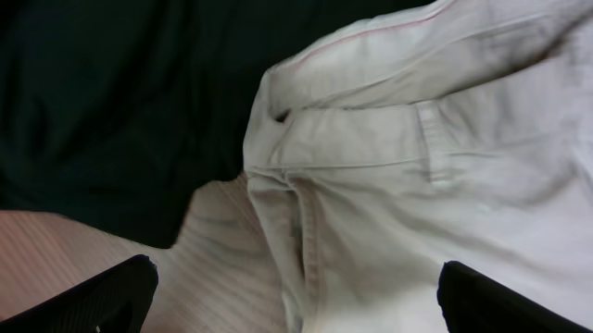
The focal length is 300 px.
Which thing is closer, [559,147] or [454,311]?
[454,311]

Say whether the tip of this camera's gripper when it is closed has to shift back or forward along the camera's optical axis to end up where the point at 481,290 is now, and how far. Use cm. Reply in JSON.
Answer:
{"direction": "back", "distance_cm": 2.0}

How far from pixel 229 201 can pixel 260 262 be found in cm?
4.9

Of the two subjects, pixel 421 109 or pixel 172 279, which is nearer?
pixel 421 109

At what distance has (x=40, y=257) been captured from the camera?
222mm

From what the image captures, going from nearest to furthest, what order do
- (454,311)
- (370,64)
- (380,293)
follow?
(454,311), (370,64), (380,293)

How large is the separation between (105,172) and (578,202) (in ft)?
1.055

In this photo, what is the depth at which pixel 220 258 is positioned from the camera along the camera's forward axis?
0.216 m

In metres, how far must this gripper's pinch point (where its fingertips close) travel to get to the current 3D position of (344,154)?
0.112

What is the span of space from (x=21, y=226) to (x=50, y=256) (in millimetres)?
31

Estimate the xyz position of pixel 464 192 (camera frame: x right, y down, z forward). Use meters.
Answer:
(0.112, 0.017, 0.200)

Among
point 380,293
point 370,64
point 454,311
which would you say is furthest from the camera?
point 380,293

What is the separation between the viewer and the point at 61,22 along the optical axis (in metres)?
0.186

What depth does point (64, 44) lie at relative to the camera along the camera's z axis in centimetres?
18.8

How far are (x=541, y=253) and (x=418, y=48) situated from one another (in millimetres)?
165

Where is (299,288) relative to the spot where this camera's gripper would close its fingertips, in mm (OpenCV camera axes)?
(2, 50, 113)

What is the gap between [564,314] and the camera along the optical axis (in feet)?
0.686

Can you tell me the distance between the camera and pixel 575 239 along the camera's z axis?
0.204 meters

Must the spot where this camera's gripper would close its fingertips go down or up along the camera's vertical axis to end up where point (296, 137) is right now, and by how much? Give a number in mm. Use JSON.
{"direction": "up", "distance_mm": 53}

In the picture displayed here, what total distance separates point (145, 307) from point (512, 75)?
0.759ft

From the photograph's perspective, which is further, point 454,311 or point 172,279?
point 172,279

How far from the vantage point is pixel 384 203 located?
0.204 m

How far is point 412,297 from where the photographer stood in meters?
0.210

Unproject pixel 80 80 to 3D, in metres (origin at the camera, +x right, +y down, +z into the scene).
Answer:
(-0.137, -0.055, 0.188)

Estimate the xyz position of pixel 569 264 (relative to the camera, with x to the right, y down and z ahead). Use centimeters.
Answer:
(18.8, 6.7, 20.6)

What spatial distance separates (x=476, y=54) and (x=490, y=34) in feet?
0.045

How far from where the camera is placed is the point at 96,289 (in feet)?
0.230
